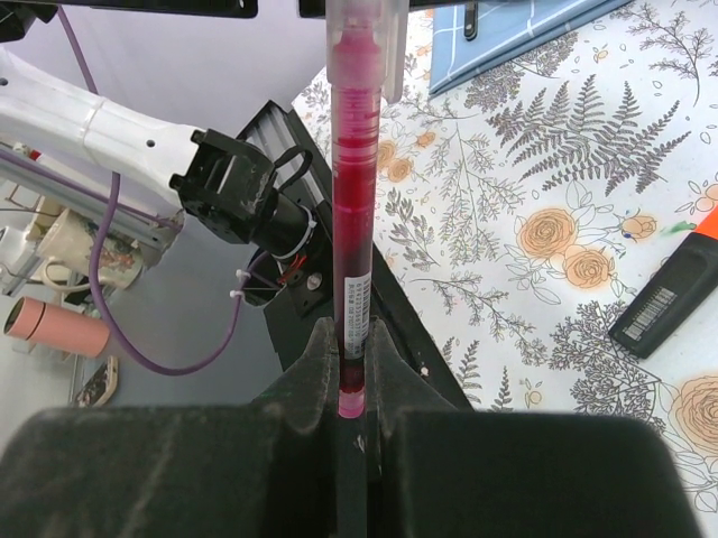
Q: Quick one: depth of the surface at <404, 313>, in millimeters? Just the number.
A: 368
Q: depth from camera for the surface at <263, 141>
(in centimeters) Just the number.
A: 67
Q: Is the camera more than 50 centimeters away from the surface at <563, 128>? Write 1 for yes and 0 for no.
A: 0
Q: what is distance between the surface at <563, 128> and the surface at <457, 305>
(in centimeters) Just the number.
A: 16
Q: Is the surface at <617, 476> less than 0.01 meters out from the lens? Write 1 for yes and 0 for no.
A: 0
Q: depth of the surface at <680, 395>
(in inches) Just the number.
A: 9
